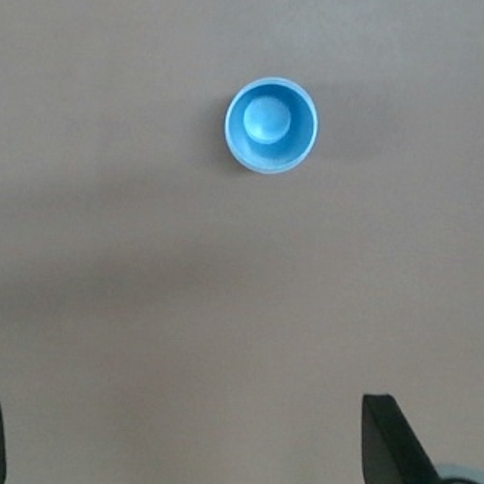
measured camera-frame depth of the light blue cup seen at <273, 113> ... 611 millimetres
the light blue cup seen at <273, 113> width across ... 90 millimetres
